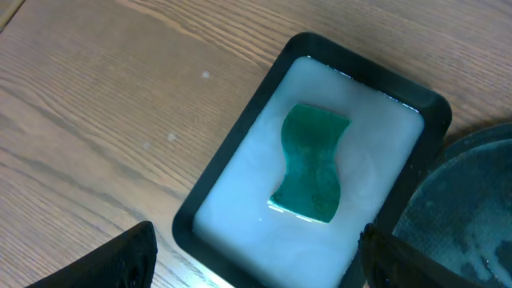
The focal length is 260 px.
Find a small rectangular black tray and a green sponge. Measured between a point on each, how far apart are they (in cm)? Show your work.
Small rectangular black tray: pixel (200, 216), depth ≈ 29.4 cm
Green sponge: pixel (311, 163), depth ≈ 26.9 cm
Gap in the image plane ≈ 13.5 cm
Depth gap = 29.4 − 26.9 = 2.5 cm
Total distance = √(gap in the image plane² + depth gap²) = √(13.5² + 2.5²) = 13.7 cm
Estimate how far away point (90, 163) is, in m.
0.326
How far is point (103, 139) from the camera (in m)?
0.331
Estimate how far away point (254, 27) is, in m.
0.342
